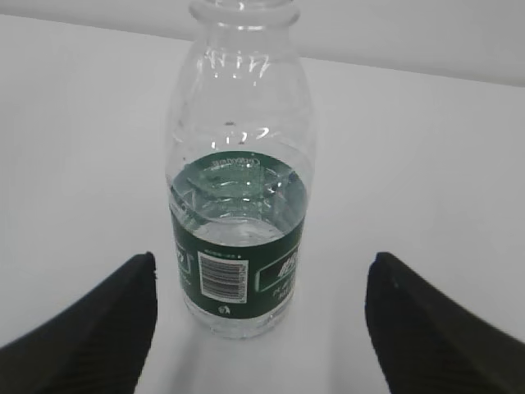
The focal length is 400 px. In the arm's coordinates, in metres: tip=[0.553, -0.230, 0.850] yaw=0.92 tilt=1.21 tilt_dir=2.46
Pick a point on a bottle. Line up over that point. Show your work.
Bottle: at (241, 133)
Spot straight below the gripper: (243, 380)
Gap right in the picture ≈ -0.002 m
Gap up in the picture ≈ 0.199 m
Picture right, in the arm's axes = (cos(yaw), sin(yaw)) = (cos(0.92), sin(0.92)) = (0.606, 0.796)
Picture up, in the arm's axes = (-sin(yaw), cos(yaw)) = (-0.796, 0.606)
Move = gap right * picture right + gap up * picture up = -0.002 * (0.606, 0.796) + 0.199 * (-0.796, 0.606) = (-0.160, 0.119) m
New position = tip + move = (0.553, -0.230) + (-0.160, 0.119) = (0.393, -0.111) m
Distance to move = sqrt((-0.160)^2 + 0.119^2) = 0.199 m
Lined up already (within 0.02 m)? 0.199 >= 0.02, so no
